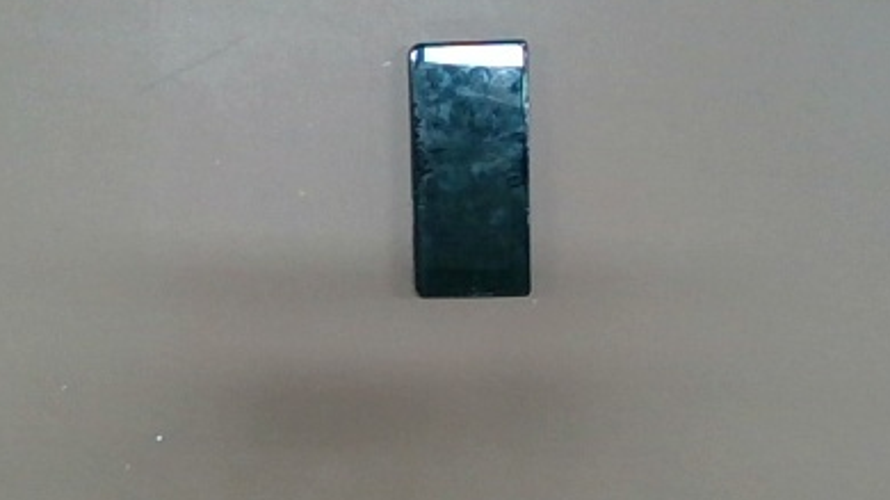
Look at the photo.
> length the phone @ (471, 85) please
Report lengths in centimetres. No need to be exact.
Around 15 cm long.
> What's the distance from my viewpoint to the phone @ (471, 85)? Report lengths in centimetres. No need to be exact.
Approximately 53 cm.
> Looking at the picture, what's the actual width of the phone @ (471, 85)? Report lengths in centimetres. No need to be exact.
Maybe 7 cm.
